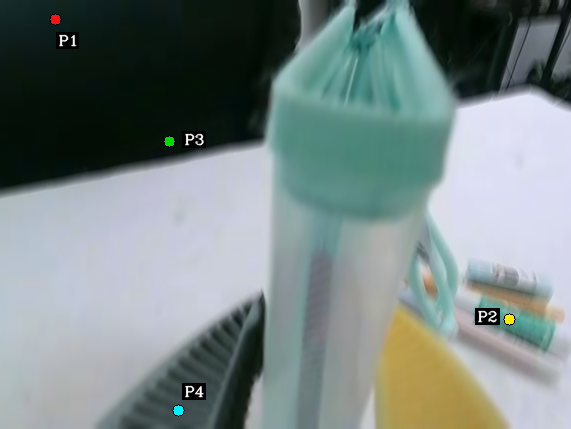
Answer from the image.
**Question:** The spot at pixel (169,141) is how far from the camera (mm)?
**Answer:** 667 millimetres

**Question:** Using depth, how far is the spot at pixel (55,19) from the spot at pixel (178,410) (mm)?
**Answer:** 537 millimetres

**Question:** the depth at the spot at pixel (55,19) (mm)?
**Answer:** 503 millimetres

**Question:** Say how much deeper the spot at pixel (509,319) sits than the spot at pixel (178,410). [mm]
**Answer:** 193 millimetres

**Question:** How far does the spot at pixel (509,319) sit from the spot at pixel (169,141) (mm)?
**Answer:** 525 millimetres

